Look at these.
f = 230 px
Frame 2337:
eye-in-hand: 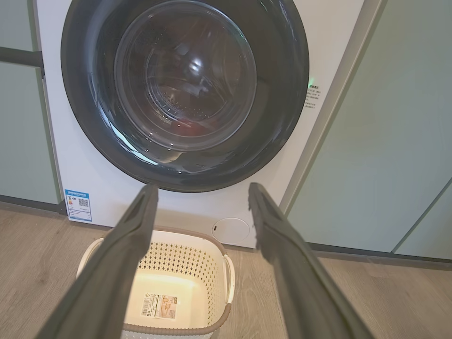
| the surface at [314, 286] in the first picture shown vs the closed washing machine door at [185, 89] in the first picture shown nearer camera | the surface at [314, 286] in the first picture shown |
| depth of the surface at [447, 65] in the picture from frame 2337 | 49.8 cm |
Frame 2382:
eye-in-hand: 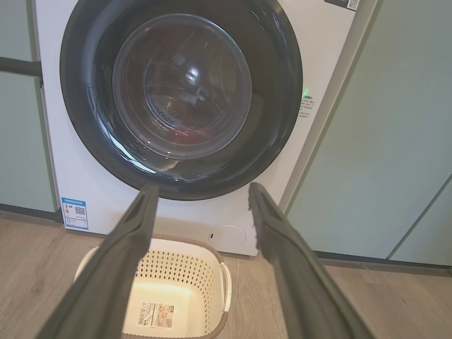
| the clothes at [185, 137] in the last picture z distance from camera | 56.7 cm |
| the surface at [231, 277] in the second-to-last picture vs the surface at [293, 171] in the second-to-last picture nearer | the surface at [231, 277] in the second-to-last picture |
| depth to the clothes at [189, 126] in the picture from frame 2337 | 55.5 cm |
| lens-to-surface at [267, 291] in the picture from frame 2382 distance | 70.0 cm |
